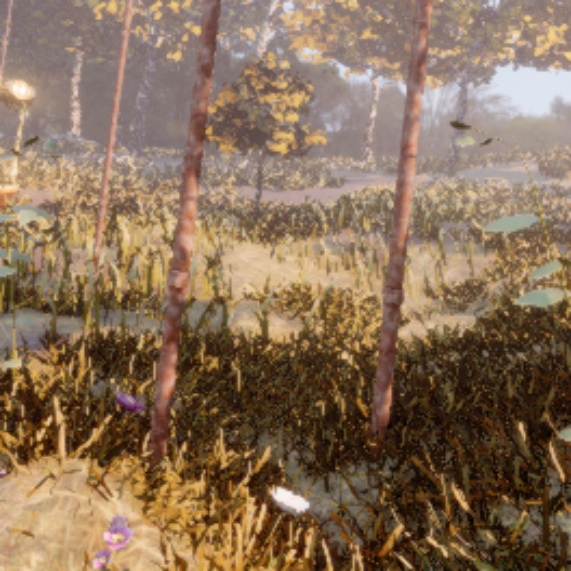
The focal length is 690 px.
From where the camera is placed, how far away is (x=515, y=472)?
5.11 metres

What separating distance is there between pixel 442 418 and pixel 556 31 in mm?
39457

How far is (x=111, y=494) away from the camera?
17.3ft

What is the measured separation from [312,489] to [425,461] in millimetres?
1046

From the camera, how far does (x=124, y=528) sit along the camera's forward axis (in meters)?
4.70

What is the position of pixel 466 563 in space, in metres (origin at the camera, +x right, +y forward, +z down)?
(1.05, 4.60, 1.58)

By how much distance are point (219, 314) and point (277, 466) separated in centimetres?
711

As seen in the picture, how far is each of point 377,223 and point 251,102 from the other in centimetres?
1069

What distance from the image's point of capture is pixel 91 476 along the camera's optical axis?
16.4 feet

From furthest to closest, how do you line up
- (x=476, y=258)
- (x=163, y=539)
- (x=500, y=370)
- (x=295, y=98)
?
(x=295, y=98) → (x=476, y=258) → (x=500, y=370) → (x=163, y=539)

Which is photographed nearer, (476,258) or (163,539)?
(163,539)

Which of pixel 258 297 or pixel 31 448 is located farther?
pixel 258 297

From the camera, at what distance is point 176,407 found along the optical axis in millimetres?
8502

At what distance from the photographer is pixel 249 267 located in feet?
56.5

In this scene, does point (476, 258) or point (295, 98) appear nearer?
point (476, 258)

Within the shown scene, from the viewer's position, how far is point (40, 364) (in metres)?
9.31

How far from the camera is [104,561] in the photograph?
4.59 m

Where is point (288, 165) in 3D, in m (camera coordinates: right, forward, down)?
(0.24, 59.56, -10.72)

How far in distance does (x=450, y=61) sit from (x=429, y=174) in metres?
8.86

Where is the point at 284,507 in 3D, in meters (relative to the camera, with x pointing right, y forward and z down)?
(-0.03, 5.22, 1.47)

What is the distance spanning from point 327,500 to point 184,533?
1.53m

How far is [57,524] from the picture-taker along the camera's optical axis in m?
4.98

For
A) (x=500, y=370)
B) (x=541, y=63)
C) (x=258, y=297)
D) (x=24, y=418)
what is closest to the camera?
(x=24, y=418)
